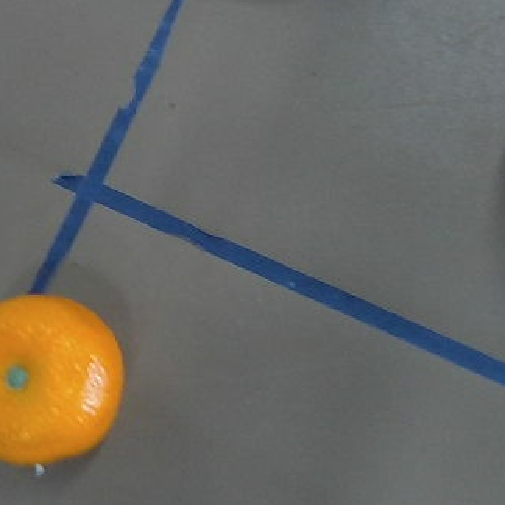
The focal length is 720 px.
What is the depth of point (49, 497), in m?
0.34
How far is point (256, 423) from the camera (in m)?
0.34
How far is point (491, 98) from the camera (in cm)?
35.7
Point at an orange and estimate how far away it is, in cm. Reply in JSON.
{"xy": [36, 381], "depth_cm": 30.2}
